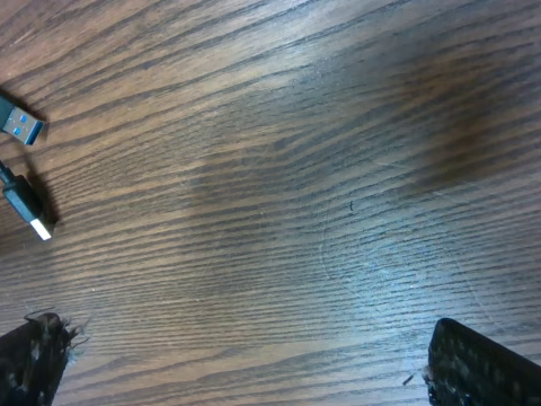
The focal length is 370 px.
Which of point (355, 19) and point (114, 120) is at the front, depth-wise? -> Point (355, 19).
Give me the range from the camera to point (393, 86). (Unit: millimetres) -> The camera is 115 millimetres from point (393, 86).
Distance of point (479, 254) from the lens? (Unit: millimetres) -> Maybe 130 millimetres.
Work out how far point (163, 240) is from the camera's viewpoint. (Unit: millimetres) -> Approximately 165 millimetres.
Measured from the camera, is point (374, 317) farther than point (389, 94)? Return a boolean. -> true
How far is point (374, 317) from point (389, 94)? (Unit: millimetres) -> About 89 millimetres apart.
